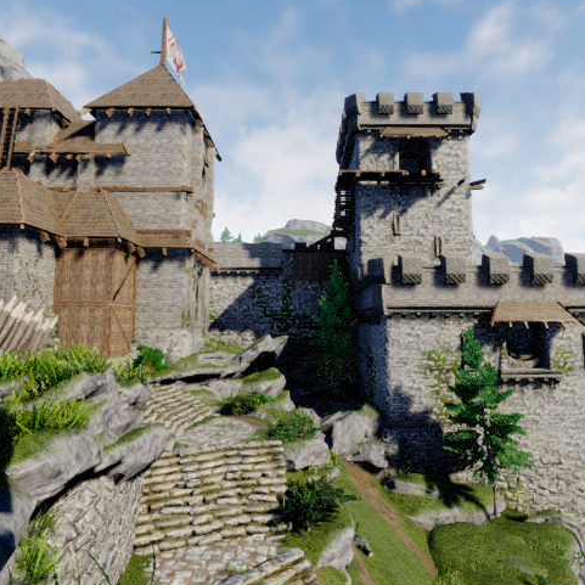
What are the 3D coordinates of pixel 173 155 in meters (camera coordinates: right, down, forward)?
(-7.61, -8.85, 24.94)

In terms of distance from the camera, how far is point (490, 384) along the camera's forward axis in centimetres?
2359

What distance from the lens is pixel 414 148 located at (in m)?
34.3

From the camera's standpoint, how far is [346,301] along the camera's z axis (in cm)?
3465

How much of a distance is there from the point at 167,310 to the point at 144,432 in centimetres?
1309

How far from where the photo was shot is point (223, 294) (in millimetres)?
40798

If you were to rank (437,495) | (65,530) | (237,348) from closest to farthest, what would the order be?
1. (65,530)
2. (437,495)
3. (237,348)

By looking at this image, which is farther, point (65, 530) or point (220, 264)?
point (220, 264)

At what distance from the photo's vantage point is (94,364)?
35.8 ft

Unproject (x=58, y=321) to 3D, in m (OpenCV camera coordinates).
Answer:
(-12.35, 1.51, 21.18)

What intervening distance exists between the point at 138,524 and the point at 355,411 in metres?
17.4

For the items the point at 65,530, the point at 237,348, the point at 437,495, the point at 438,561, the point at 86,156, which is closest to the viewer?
the point at 65,530

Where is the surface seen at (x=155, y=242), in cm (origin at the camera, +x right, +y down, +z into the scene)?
(-843, -311, 2420)

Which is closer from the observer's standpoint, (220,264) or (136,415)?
(136,415)

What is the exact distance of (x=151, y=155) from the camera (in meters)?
25.0

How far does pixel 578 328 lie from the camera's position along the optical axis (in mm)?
26516

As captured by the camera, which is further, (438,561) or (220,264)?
(220,264)

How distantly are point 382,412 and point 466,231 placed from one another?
17.0 meters

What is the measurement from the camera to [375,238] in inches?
1294

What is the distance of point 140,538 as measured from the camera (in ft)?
39.9

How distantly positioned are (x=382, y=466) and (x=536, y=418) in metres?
11.3

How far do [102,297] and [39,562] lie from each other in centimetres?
1580

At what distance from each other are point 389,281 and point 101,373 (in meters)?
20.2
